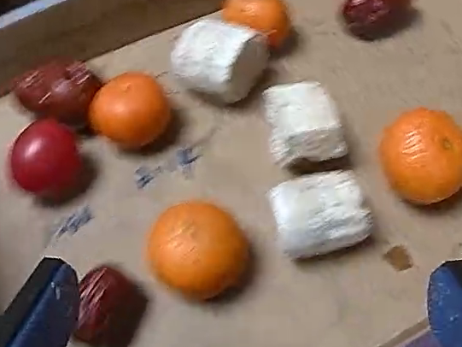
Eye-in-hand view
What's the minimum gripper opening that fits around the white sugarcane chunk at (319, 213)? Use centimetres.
Roughly 3.2cm
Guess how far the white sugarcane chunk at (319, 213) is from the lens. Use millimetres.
Roughly 174mm
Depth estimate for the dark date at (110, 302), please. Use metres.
Roughly 0.166m
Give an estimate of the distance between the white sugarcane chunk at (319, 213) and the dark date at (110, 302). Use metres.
Roughly 0.077m
